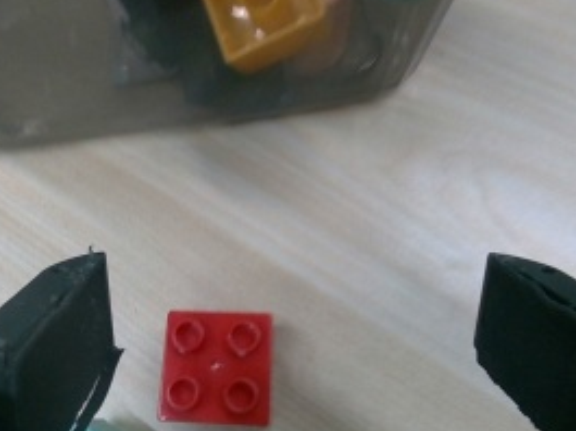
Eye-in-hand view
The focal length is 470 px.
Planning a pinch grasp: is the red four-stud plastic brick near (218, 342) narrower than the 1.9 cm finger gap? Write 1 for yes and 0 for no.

0

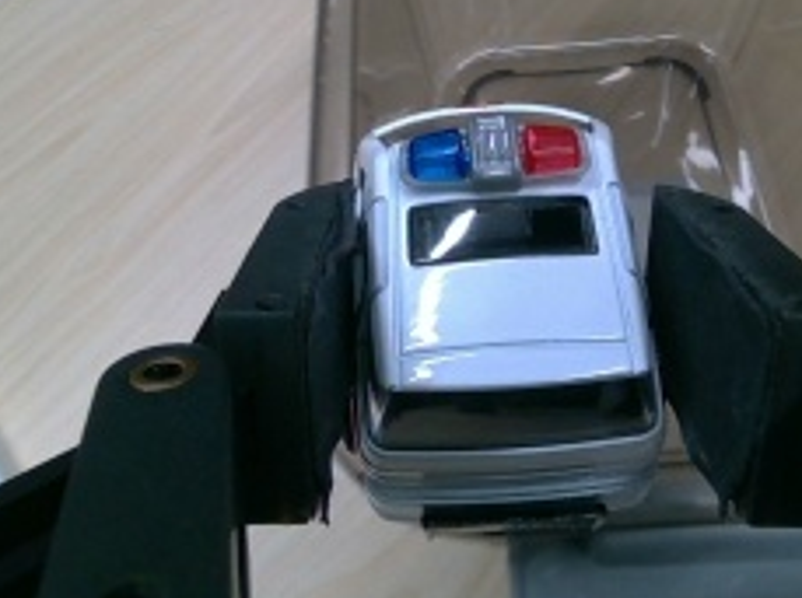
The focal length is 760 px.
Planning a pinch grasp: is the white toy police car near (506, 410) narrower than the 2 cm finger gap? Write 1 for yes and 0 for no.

0

